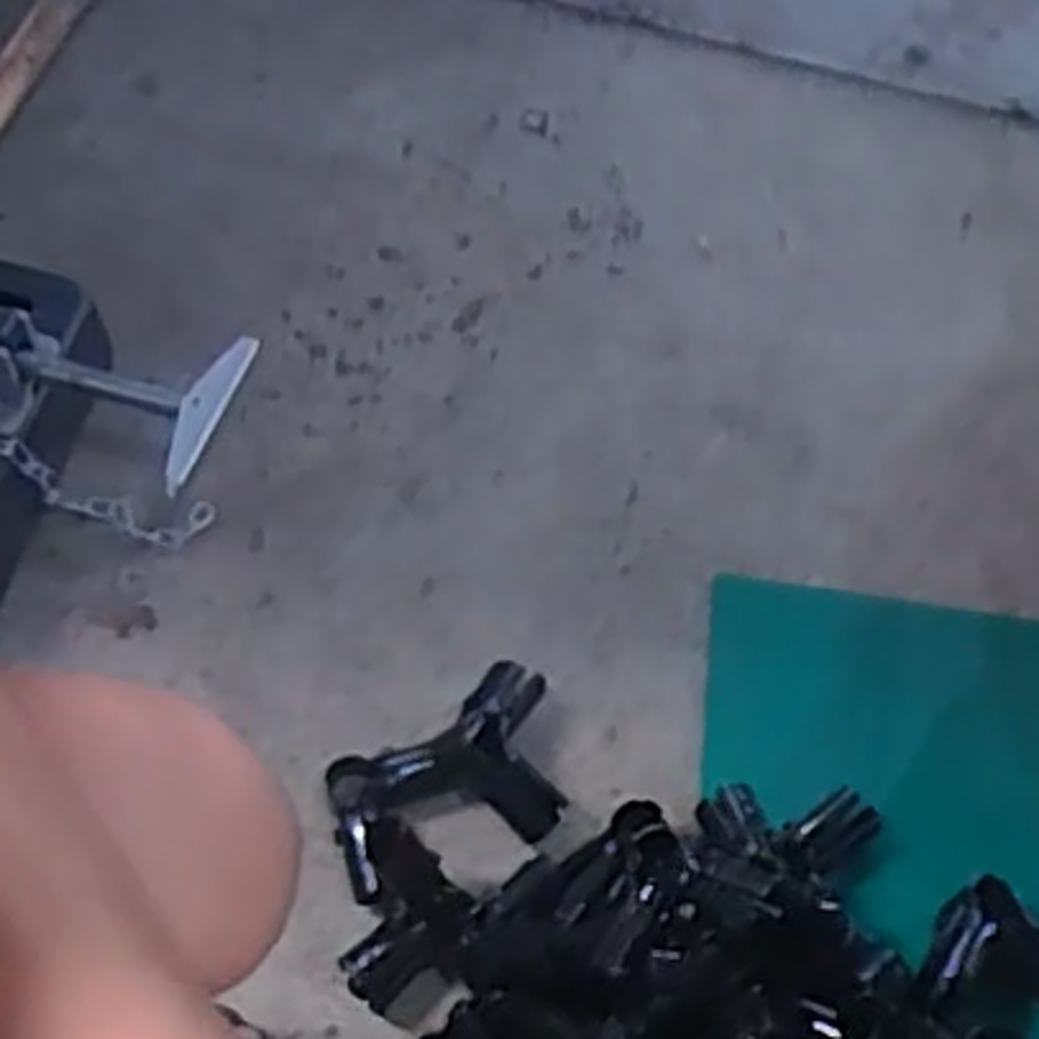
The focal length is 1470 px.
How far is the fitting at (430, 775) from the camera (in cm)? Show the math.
Edge pixels: (324, 774), (546, 689)
Physical size ≈ 13.9 cm
Size in the image = √((546 - 324)² + (774 - 689)²) = 238 px
Distance from the camera = focal length × physical size / size in the image = 1470 × 13.9 / 238 = 85.9 cm
